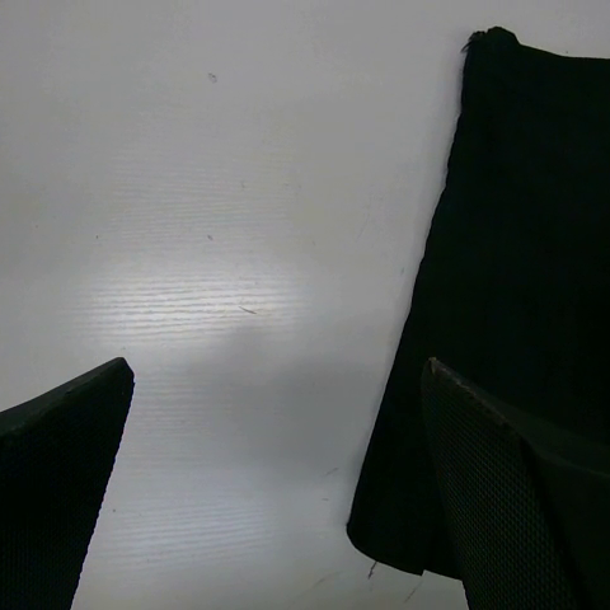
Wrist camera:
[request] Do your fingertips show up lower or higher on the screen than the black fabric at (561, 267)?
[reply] Lower.
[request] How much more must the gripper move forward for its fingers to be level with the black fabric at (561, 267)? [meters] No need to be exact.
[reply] 0.18 meters.
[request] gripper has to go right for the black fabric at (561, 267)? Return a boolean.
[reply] True
